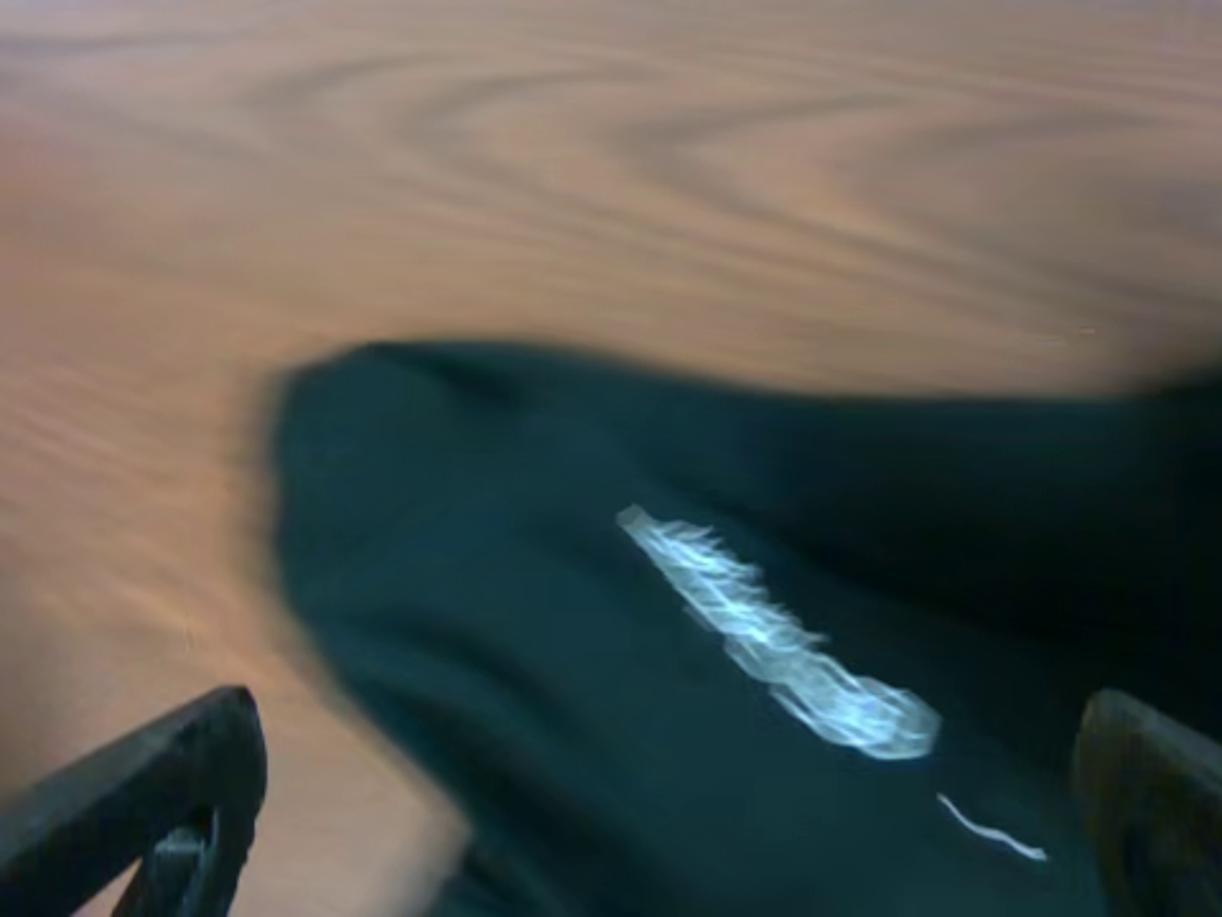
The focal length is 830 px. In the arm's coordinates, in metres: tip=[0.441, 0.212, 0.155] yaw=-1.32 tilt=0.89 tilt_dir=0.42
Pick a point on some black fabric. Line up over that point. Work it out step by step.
Black fabric: at (1200, 546)
Where the gripper would land: (778, 813)
Error right in the picture: about 0.129 m
Error up in the picture: about 0.074 m
Picture right, in the arm's axes = (cos(yaw), sin(yaw)) = (cos(-1.32), sin(-1.32)) = (0.248, -0.969)
Picture up, in the arm's axes = (-sin(yaw), cos(yaw)) = (0.969, 0.248)
Move = error right * picture right + error up * picture up = 0.129 * (0.248, -0.969) + 0.074 * (0.969, 0.248) = (0.104, -0.107) m
Goal = tip + move = (0.441, 0.212) + (0.104, -0.107) = (0.545, 0.105) m
Distance to move = sqrt(0.104^2 + (-0.107)^2) = 0.149 m
Lined up already (within 0.02 m)? 0.149 >= 0.02, so no
